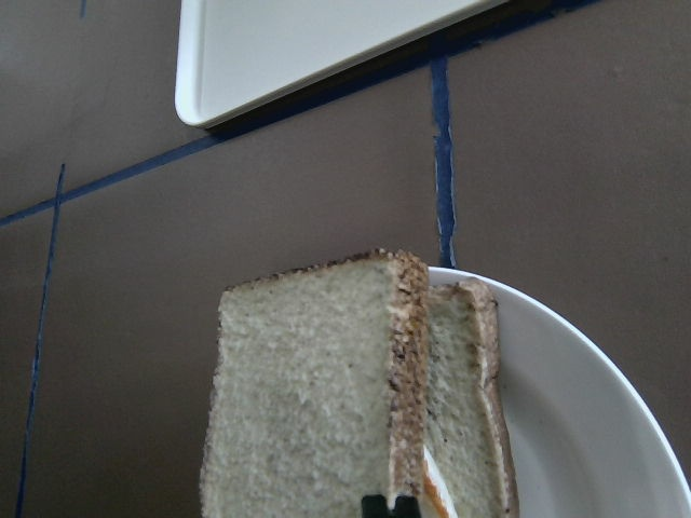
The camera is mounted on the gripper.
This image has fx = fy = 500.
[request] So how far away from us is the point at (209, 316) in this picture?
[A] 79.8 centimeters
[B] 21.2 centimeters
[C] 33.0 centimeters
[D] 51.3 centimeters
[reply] [C] 33.0 centimeters
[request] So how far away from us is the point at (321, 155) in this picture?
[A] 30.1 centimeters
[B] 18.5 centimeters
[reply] [A] 30.1 centimeters
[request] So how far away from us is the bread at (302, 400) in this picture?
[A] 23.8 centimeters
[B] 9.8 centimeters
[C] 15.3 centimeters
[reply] [C] 15.3 centimeters
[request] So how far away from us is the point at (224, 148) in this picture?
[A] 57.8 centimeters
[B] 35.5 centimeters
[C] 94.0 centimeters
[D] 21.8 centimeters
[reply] [B] 35.5 centimeters
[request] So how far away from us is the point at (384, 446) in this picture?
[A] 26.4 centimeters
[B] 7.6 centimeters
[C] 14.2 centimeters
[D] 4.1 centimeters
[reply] [C] 14.2 centimeters
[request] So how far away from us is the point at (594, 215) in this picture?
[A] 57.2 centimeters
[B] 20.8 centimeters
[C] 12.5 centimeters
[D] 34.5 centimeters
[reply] [B] 20.8 centimeters
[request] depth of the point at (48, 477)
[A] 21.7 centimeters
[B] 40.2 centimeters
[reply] [B] 40.2 centimeters
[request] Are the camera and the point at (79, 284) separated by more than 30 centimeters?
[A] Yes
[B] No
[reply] [A] Yes
